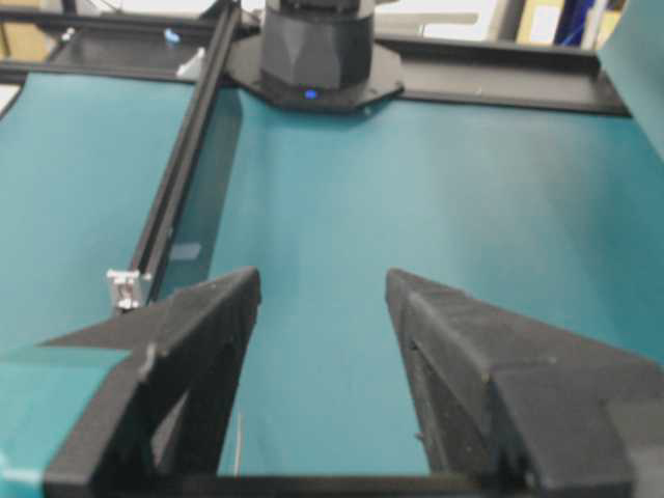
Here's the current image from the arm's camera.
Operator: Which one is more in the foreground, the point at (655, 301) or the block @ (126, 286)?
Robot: block @ (126, 286)
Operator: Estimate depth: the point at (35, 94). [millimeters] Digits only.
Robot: 684
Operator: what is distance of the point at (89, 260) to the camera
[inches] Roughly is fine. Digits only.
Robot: 20
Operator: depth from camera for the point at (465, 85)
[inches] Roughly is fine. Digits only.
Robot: 31
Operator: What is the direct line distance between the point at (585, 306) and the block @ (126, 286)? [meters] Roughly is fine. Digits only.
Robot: 0.33
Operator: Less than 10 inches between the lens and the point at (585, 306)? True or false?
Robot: false
